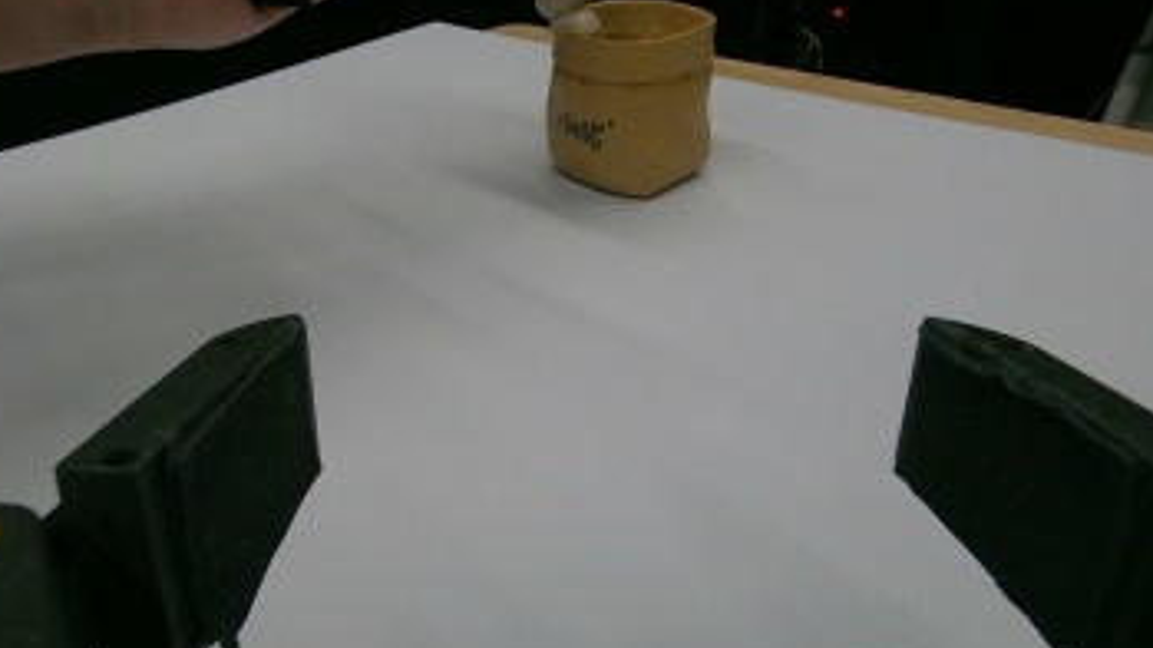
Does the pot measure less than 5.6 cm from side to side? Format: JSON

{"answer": false}

